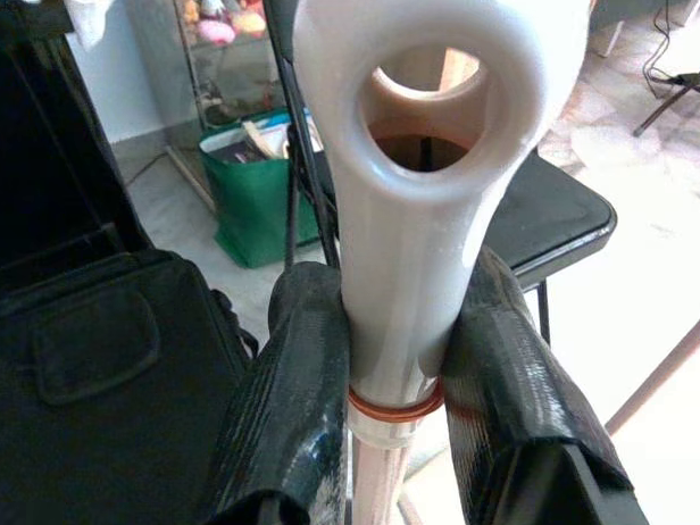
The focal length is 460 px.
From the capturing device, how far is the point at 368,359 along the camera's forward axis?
3.37 inches

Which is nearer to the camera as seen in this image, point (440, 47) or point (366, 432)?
point (440, 47)

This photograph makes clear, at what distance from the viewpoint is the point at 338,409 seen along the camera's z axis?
0.065m

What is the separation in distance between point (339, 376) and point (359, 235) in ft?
0.070

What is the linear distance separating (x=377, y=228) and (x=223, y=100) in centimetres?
127.3

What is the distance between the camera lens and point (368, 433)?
10.7 centimetres

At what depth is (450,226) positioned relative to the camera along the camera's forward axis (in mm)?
62

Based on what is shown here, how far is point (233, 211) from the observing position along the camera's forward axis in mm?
988

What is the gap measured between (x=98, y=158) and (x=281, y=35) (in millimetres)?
426

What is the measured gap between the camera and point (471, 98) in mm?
61

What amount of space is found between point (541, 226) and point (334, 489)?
0.671 m

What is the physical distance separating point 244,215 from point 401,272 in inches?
37.50

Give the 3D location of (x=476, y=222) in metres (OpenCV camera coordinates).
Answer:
(0.017, -0.006, 0.063)

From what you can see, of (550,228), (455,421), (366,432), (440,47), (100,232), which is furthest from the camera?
(100,232)

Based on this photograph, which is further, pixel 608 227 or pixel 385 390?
pixel 608 227

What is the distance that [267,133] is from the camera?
3.413 ft

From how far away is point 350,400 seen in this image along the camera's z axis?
0.324 feet

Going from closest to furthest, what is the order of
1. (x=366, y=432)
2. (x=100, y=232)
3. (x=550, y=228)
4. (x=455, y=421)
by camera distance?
(x=455, y=421)
(x=366, y=432)
(x=550, y=228)
(x=100, y=232)

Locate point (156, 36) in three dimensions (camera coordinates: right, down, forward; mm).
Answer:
(-438, -510, 1054)

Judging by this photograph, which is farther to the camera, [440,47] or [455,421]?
[455,421]

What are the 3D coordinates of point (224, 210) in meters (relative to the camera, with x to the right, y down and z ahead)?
(-0.270, -0.112, 1.006)

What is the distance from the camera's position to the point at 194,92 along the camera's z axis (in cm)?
112.5
